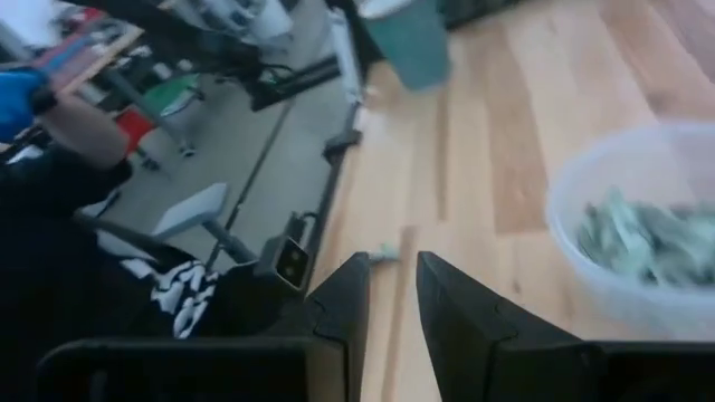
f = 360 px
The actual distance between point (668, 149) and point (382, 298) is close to 22.3 cm.
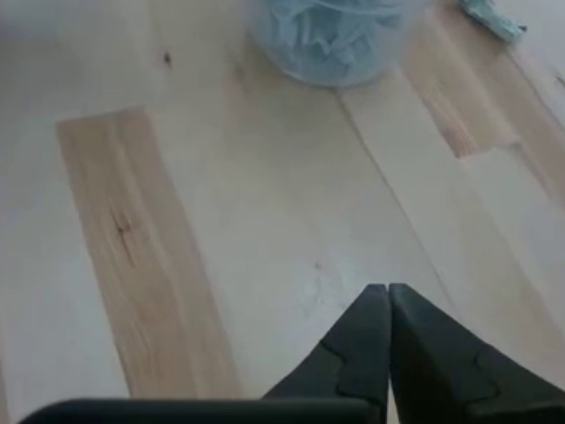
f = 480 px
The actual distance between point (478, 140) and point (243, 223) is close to 13.5 cm.
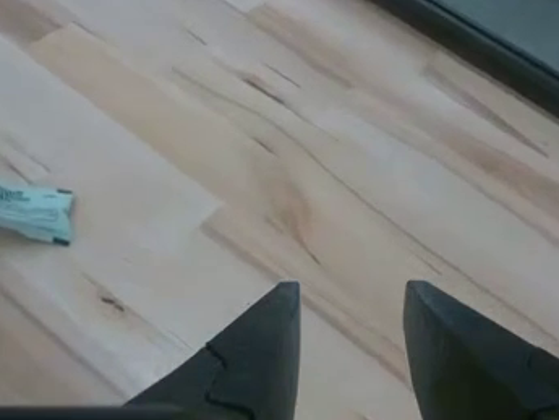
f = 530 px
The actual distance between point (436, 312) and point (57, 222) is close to 18.8 cm.
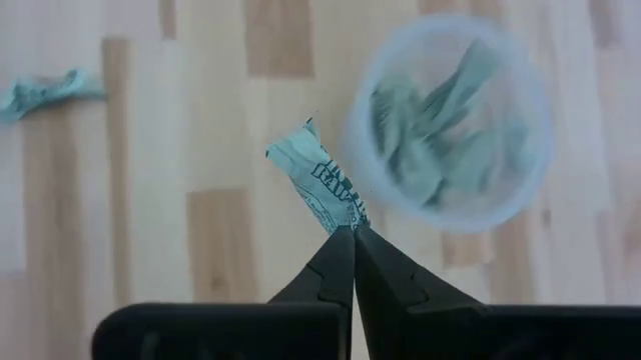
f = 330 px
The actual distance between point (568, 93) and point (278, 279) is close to 29.2 cm.
